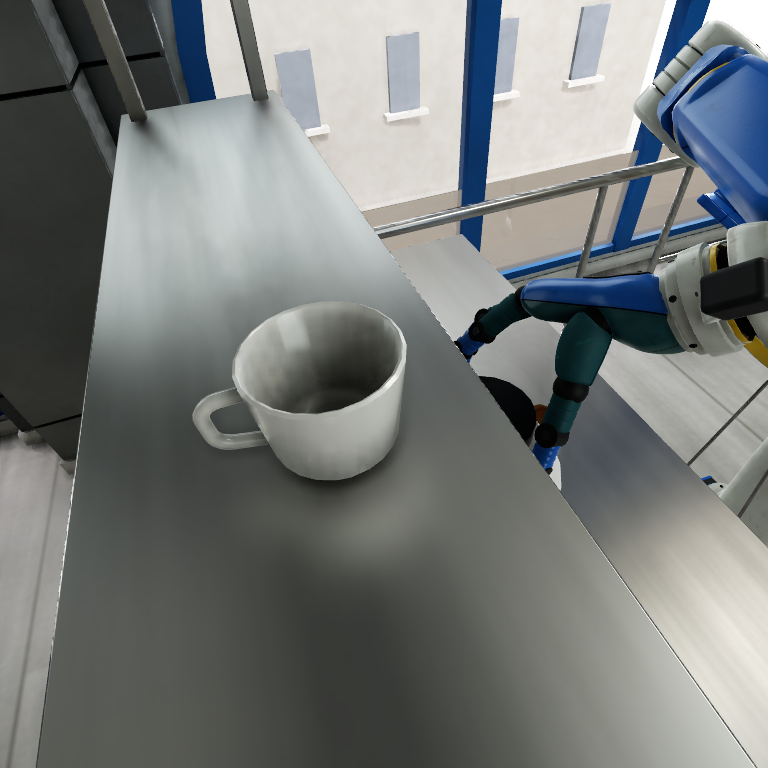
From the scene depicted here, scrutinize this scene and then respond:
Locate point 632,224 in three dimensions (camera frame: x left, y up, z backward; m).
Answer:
(-1.223, 0.785, -2.371)

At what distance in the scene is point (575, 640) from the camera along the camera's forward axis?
0.201 m

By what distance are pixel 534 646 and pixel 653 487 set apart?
534 mm

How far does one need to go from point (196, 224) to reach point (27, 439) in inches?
75.52

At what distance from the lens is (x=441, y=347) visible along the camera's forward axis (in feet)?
1.094

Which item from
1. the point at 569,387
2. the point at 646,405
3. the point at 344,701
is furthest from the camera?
the point at 646,405

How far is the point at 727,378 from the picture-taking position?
6.386 ft

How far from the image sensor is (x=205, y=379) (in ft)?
1.070

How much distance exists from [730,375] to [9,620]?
2.693 metres

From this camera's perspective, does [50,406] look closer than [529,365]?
No

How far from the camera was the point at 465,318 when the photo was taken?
3.010ft

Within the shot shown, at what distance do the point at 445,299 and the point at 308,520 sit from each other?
77.2 cm

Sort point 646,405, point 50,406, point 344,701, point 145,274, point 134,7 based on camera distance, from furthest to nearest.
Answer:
point 646,405
point 50,406
point 134,7
point 145,274
point 344,701

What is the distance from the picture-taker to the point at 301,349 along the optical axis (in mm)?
271

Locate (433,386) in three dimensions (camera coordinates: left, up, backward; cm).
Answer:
(-3.2, -0.2, -30.8)

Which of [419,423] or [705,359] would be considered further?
[705,359]

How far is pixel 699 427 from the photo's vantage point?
1.787 metres

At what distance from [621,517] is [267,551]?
531 mm

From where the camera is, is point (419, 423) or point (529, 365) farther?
point (529, 365)

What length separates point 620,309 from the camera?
28.8 centimetres

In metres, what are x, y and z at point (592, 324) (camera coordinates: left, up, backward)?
(-0.129, 0.037, -0.298)

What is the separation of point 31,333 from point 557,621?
1.672 m

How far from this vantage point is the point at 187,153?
63.0 cm
